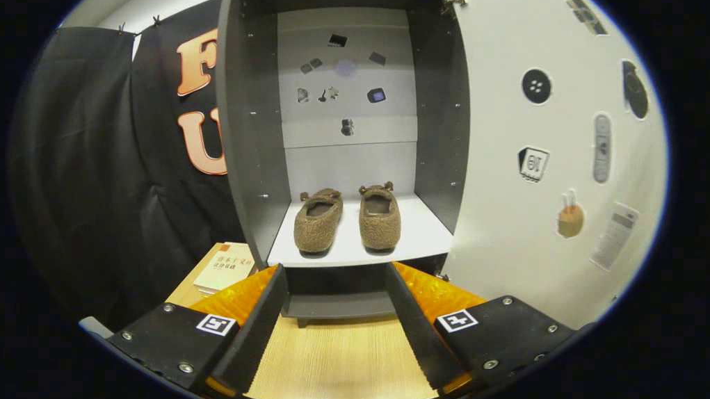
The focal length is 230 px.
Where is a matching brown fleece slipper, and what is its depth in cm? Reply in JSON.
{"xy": [316, 220], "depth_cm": 34.5}
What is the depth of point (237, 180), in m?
0.295
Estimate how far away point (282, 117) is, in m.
0.549
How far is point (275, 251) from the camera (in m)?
0.372
